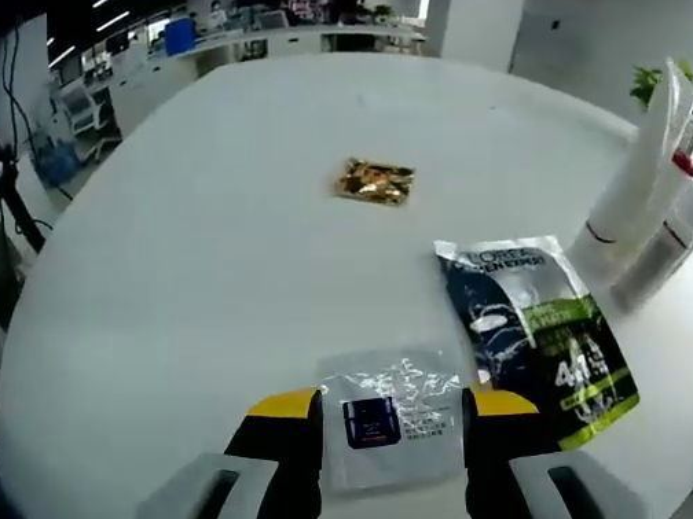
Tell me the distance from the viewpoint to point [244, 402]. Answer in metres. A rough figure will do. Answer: 0.13 m
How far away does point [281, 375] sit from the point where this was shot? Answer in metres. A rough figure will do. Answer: 0.14 m
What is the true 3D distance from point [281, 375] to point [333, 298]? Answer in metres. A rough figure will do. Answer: 0.06 m
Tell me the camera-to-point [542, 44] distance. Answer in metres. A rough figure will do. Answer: 1.86 m
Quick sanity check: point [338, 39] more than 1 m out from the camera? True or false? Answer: true
